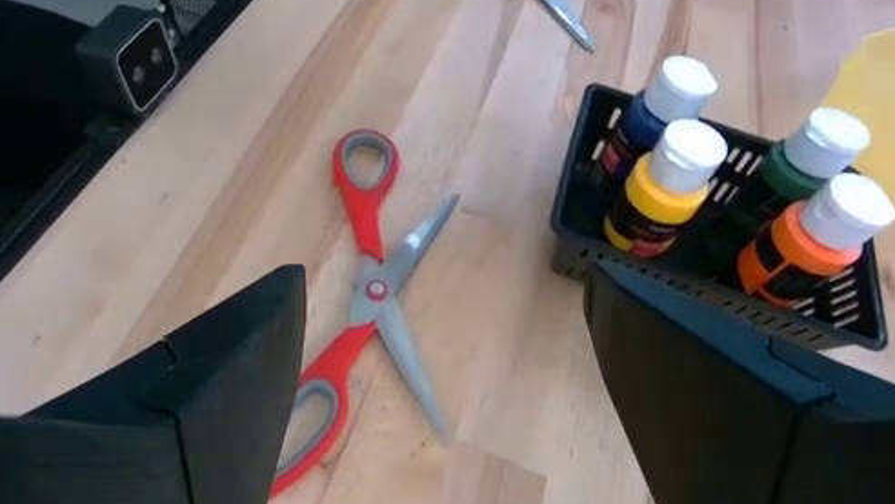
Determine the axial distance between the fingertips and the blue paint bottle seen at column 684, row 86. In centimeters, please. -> 17.7 cm.
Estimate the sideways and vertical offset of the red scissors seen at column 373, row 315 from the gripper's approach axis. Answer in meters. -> 0.025 m left / 0.101 m down.
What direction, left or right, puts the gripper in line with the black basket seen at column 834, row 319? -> Right.
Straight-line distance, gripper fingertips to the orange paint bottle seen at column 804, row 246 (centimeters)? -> 21.9 cm.
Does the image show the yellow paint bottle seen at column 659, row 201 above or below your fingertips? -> Above.
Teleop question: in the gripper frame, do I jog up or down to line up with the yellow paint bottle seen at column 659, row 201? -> Down.
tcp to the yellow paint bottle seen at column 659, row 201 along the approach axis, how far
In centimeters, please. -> 14.6 cm.
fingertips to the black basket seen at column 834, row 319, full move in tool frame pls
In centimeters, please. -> 19.8 cm right / 10.0 cm down / 15.0 cm forward.
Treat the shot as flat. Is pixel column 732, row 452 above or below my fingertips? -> Below.
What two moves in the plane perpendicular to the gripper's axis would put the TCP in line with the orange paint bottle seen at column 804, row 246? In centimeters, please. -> 16.3 cm right / 5.4 cm down.
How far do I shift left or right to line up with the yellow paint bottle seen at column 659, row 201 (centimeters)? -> 10.1 cm right.
